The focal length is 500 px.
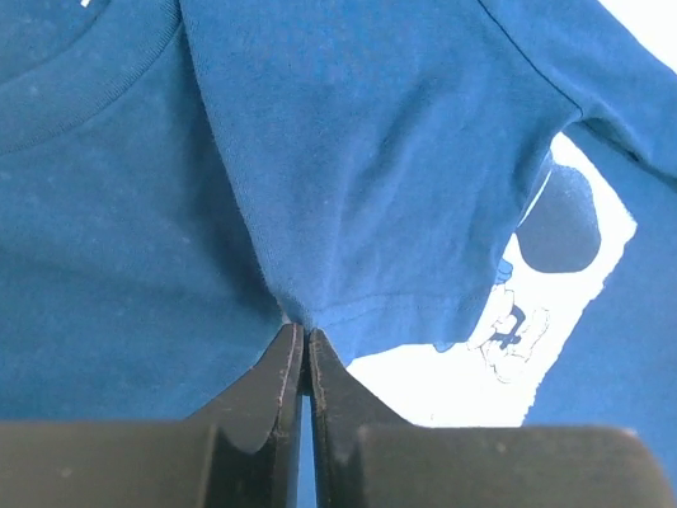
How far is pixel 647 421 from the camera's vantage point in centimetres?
36.2

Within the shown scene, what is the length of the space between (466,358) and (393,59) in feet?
0.515

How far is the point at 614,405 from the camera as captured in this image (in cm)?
34.0

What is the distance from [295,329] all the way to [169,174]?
85 mm

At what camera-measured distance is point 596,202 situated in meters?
0.294

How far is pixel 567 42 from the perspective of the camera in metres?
0.250

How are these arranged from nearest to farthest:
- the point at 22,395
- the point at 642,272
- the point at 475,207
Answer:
the point at 22,395 → the point at 475,207 → the point at 642,272

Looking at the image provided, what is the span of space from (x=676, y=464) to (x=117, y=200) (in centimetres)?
44.3

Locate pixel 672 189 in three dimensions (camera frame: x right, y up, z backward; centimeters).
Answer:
(20.8, 4.0, -32.3)

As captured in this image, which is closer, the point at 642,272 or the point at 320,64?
the point at 320,64

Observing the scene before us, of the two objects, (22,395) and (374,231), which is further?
(374,231)

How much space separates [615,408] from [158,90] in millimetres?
342

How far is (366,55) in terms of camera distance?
0.211m

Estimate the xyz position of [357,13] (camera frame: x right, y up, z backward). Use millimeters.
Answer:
(7, 97, -206)

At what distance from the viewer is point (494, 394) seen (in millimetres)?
286

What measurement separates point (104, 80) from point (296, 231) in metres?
0.086

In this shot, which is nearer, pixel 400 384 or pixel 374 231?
pixel 374 231

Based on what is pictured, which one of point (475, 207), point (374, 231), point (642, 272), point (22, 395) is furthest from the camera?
point (642, 272)

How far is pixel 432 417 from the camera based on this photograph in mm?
269

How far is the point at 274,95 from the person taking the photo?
0.635 ft

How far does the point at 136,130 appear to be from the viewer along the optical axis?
176 millimetres

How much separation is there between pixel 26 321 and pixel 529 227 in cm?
24.1

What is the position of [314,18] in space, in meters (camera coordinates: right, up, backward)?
(-0.010, 0.092, -0.198)
